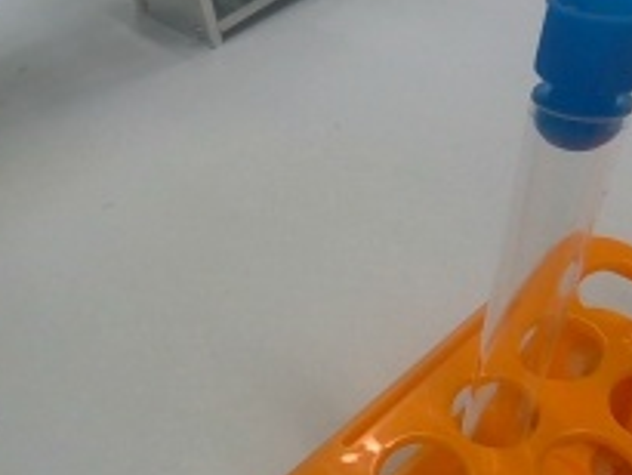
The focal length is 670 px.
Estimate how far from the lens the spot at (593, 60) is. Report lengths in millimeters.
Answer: Around 96 mm
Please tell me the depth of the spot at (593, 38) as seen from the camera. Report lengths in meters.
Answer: Around 0.095 m
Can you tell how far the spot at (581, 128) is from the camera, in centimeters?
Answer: Around 10.3 cm
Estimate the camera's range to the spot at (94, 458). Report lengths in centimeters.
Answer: Around 20.4 cm
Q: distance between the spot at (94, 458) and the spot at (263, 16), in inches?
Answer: Around 11.8 in
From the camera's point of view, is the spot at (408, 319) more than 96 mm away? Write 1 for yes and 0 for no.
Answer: 1
